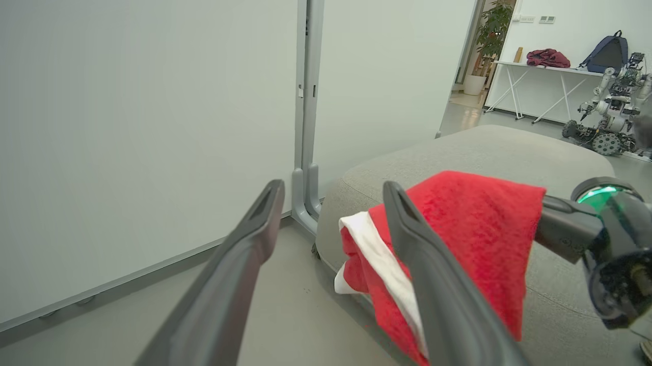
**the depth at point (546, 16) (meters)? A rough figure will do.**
3.06 m

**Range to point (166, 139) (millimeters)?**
525 mm

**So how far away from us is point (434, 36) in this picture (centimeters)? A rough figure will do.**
107 cm

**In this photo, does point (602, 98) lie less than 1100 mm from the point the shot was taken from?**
No

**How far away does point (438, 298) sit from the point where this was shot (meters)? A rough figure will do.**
0.06 m

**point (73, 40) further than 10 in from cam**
Yes

